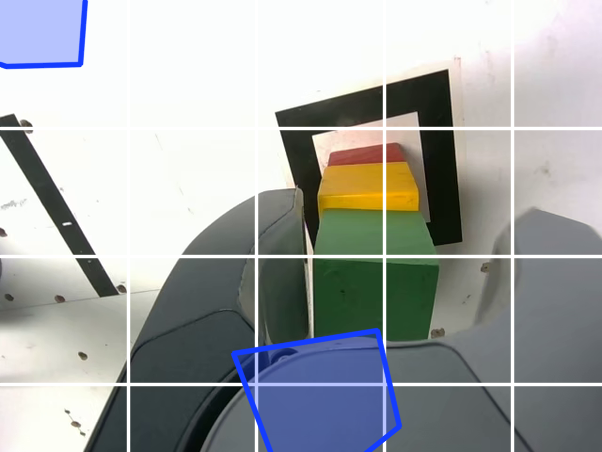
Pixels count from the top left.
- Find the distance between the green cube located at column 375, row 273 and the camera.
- That's 116 mm.
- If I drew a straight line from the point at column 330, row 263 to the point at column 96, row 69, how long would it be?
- I'd say 198 mm.
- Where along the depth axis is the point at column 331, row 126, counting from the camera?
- I'd say 216 mm.
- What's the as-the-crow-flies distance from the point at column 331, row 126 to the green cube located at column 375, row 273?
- It comes to 124 mm.
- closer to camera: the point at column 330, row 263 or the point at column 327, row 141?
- Closer: the point at column 330, row 263
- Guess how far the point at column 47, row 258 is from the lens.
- Roughly 295 mm from the viewpoint.
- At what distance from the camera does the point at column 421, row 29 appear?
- Maybe 187 mm.
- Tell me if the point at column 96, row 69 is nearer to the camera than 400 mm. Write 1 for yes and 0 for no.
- 1
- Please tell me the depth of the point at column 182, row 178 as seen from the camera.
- I'd estimate 245 mm.
